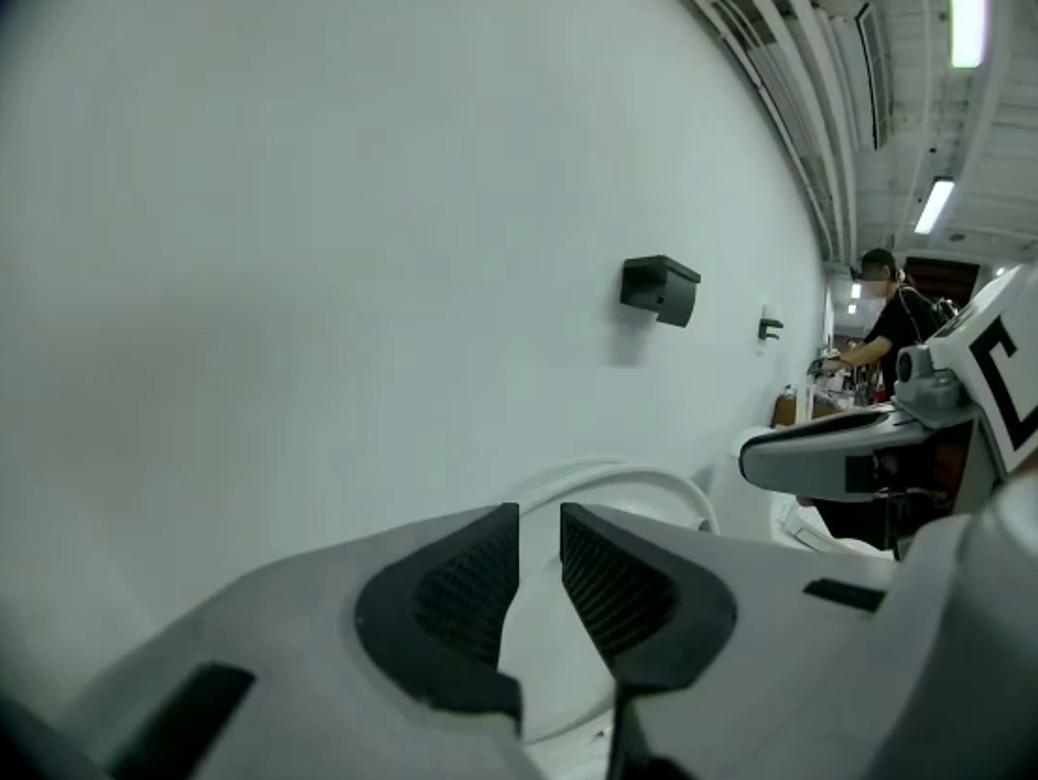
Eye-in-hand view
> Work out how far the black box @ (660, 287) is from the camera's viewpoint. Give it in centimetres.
53.5 centimetres
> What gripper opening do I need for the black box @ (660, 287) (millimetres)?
114 millimetres
